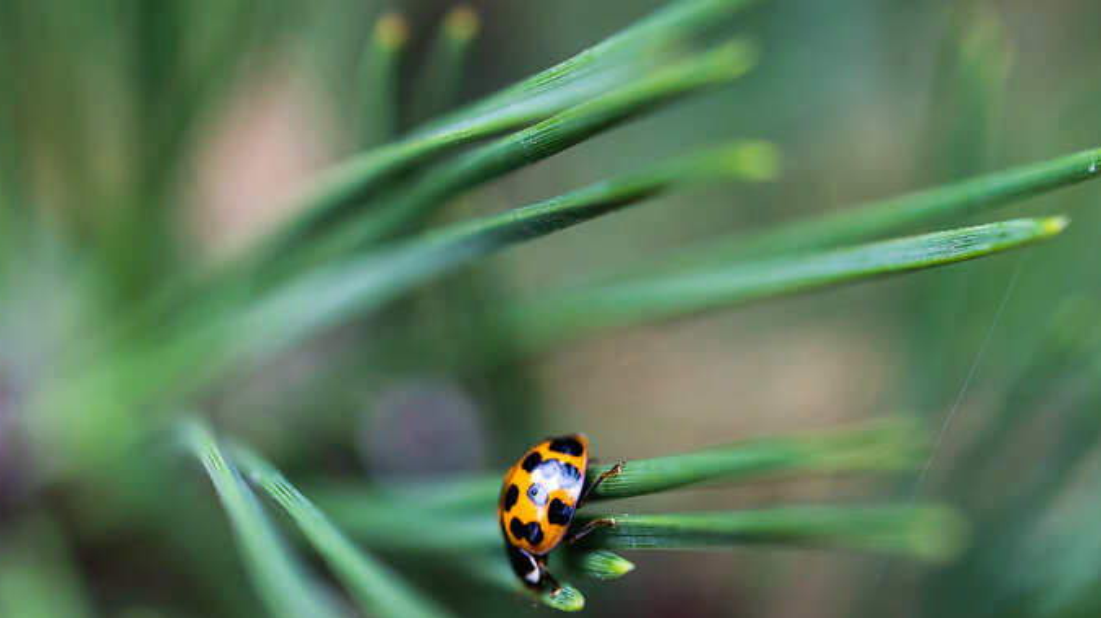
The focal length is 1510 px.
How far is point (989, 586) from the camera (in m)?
0.083
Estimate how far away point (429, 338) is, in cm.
8.1
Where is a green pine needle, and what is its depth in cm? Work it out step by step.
Position in the image: (757, 281)
Edge pixels: (508, 325), (1065, 222)
Apparent size = sqrt((1065 - 508)^2 + (325 - 222)^2) = 566 px
Physical size: about 2.5 cm
Distance from the camera = focal length * physical size / apparent size = 1510 * 2.5 / 566 = 6.7 cm
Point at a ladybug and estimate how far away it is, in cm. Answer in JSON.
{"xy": [545, 504], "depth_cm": 6.3}
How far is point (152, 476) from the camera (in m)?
0.074
